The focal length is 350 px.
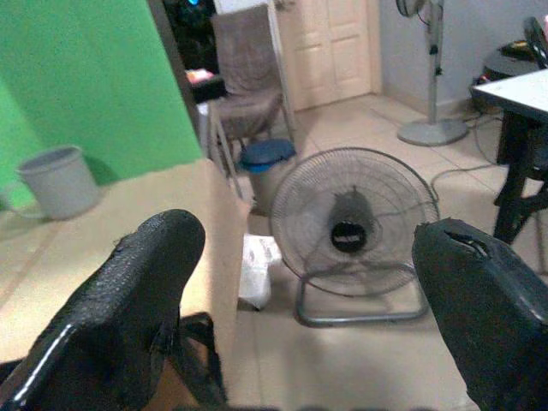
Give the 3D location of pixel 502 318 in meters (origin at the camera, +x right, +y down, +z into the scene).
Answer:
(0.042, 0.021, 0.065)

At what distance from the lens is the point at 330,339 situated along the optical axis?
985 mm

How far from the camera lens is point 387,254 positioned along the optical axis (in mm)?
942

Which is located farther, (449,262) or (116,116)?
(116,116)

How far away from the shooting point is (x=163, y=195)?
48.2 cm

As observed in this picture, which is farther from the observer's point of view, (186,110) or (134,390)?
(186,110)

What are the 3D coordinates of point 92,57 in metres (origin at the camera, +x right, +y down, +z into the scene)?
(-0.244, -0.197, 0.463)

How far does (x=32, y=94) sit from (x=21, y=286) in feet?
0.882

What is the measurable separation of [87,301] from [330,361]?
38.23 inches

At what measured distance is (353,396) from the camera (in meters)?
0.847

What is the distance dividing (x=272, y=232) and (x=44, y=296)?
2.191 feet

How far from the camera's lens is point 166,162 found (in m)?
0.548

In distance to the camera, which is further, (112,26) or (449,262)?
(112,26)

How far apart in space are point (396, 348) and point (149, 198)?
758 mm

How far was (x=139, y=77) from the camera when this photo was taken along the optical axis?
48.0cm

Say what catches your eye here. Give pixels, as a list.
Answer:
- pedestal fan (433,64)

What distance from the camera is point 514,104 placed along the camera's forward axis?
52.8 centimetres

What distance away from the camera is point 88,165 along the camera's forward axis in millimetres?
536
